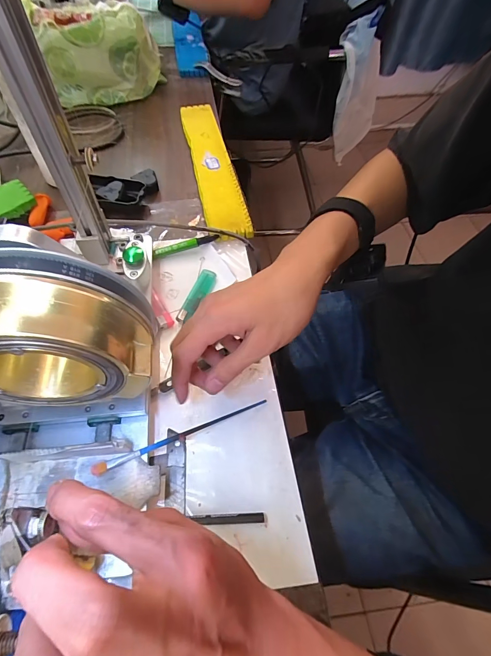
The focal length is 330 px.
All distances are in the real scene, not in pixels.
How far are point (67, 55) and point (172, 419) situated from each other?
0.651 meters

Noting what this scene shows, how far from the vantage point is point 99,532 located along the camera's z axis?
0.430 feet

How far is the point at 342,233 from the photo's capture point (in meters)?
0.288

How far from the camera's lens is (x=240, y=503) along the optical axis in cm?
29.0

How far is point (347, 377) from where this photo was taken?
465 millimetres

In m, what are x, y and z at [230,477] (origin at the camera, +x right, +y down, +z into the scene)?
(-0.018, 0.131, 0.300)

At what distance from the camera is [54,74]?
0.539m

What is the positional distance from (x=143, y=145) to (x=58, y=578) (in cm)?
61.4

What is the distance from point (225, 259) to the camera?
428 millimetres

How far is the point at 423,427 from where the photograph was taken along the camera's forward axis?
0.419m

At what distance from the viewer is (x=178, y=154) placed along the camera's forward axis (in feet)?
1.804

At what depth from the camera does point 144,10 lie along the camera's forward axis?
83.2 centimetres

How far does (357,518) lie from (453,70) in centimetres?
195.3

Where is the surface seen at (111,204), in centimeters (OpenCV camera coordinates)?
(-19.1, -17.2, 43.5)

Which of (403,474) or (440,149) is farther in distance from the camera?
(403,474)

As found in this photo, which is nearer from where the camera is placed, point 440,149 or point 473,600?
point 440,149

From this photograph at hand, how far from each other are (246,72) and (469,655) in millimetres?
1606

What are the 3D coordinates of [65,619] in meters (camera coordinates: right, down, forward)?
(-0.051, 0.080, 0.090)

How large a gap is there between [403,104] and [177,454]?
1.929 metres

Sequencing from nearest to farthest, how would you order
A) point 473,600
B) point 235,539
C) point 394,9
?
point 235,539 < point 473,600 < point 394,9

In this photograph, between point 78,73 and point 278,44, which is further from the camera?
point 278,44

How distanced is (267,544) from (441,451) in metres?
0.240

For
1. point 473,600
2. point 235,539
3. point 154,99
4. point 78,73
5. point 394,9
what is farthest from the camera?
point 394,9
